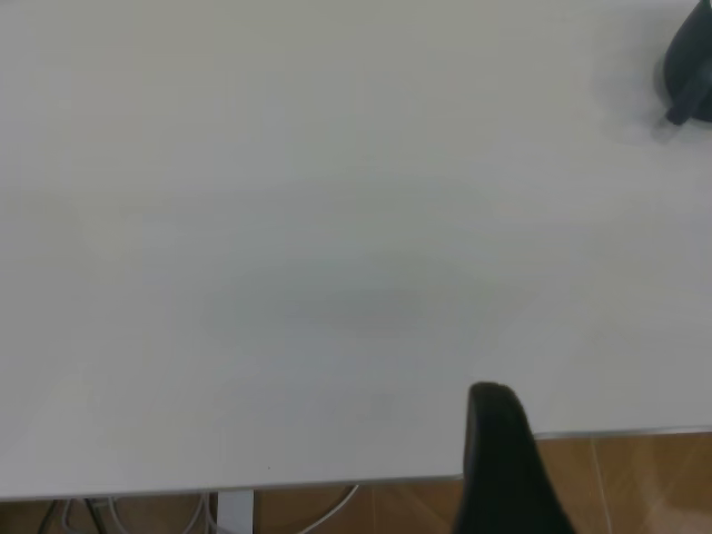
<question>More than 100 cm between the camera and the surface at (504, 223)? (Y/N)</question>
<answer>N.</answer>
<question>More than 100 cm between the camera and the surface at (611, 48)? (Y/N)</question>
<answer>N.</answer>
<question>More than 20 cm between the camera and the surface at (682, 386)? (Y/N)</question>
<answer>Y.</answer>
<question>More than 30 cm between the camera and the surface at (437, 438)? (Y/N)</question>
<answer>Y.</answer>
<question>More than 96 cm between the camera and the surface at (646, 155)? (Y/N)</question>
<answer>N.</answer>
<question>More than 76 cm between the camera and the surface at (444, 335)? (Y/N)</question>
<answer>N.</answer>
